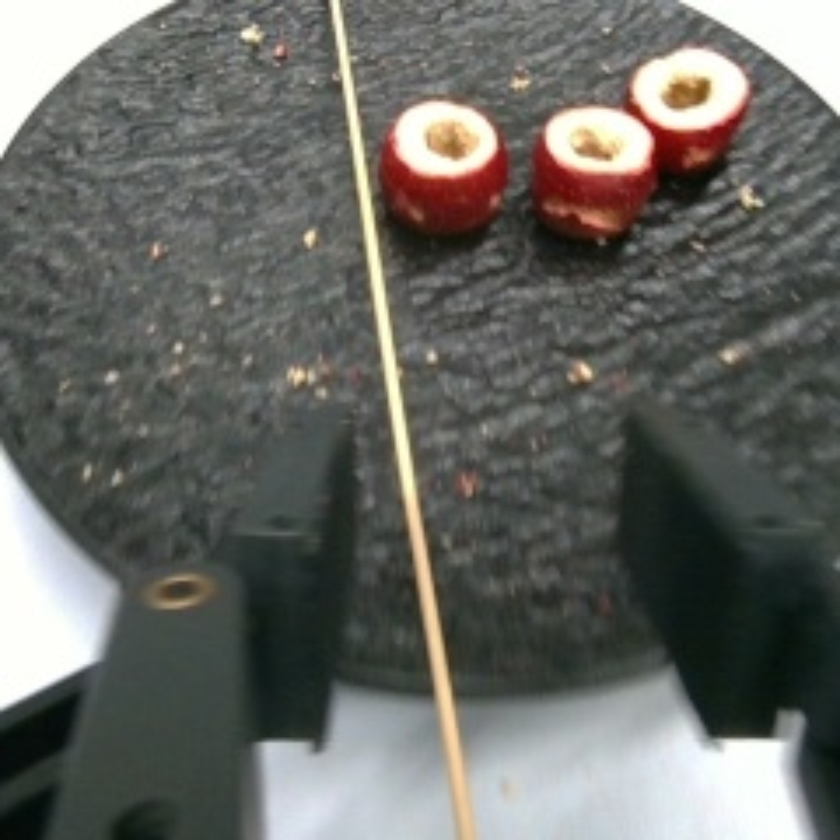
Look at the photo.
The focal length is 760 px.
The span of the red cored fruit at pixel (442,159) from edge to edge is 1 in.
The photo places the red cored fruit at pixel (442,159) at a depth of 7 in.
